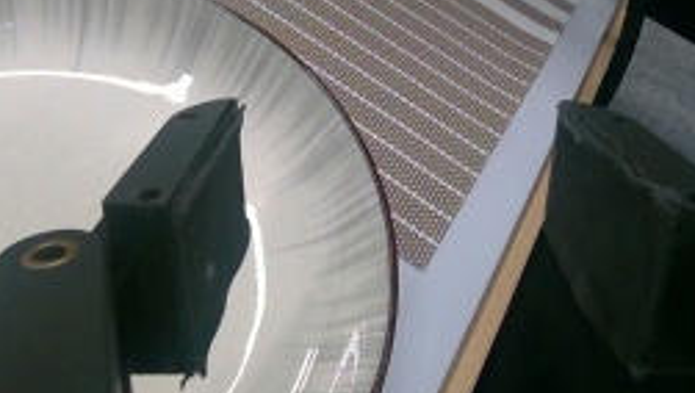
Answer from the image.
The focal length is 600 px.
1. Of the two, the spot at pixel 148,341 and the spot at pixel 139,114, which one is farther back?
the spot at pixel 139,114
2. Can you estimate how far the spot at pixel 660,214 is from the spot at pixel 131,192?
about 67 mm
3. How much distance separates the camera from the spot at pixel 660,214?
about 74 mm
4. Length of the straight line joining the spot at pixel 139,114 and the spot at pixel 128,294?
about 122 mm
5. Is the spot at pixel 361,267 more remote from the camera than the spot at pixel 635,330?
yes
